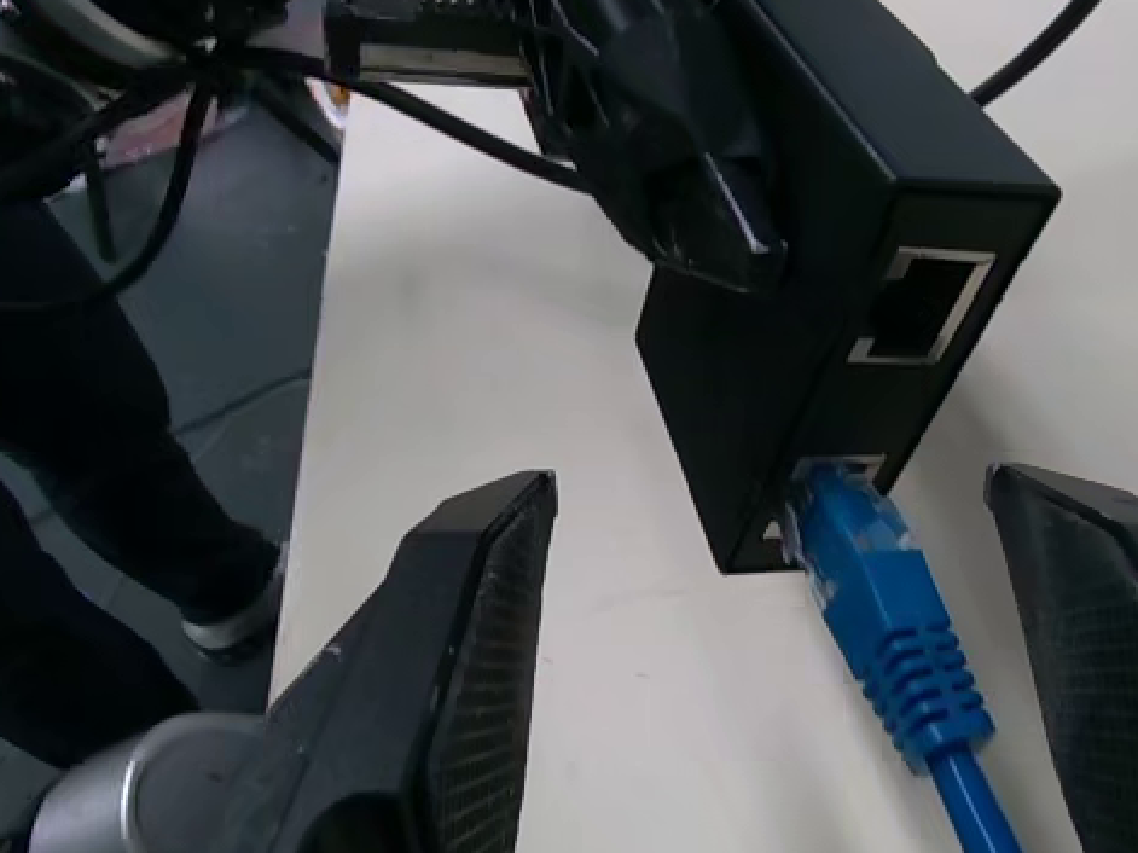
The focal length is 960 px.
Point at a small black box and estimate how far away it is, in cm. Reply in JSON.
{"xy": [912, 209], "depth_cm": 8.8}
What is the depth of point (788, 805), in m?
0.170
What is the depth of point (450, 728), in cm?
6.3
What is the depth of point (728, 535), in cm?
12.6
